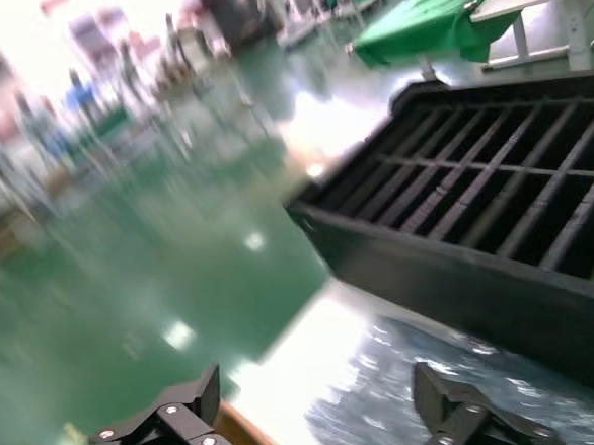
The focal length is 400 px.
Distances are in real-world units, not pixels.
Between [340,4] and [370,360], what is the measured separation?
5.84 metres

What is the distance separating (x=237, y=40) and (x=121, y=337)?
6615 millimetres

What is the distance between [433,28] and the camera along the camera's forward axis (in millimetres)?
1507

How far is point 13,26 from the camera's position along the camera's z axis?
5772mm

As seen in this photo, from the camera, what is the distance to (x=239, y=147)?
4092 millimetres

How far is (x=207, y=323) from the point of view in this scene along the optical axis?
216.6cm

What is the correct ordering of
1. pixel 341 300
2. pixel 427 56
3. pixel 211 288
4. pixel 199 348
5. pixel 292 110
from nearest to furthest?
pixel 341 300 → pixel 427 56 → pixel 199 348 → pixel 211 288 → pixel 292 110

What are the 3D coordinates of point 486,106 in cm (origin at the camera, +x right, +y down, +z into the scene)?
(27.5, -16.8, 57.0)

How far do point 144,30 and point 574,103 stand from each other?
766.2 centimetres

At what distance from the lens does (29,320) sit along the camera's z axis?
341.0 centimetres

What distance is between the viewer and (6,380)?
9.243 feet

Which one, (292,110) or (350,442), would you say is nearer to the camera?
(350,442)

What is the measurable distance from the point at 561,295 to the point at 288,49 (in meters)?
6.63

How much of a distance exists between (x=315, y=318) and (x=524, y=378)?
0.971 ft

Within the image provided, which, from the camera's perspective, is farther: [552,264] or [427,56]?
[427,56]

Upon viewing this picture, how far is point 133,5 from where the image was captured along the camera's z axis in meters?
6.67

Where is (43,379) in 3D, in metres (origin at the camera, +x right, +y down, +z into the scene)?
(-1.650, 1.021, 2.585)

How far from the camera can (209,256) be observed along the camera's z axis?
271.0cm

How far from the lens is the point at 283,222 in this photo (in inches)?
101.21

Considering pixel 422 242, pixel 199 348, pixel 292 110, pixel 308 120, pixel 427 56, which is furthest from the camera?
pixel 292 110

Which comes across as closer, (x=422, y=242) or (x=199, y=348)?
(x=422, y=242)

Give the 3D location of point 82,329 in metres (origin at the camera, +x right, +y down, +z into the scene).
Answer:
(-1.520, 0.762, 2.824)

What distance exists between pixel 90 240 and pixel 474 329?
14.695 feet
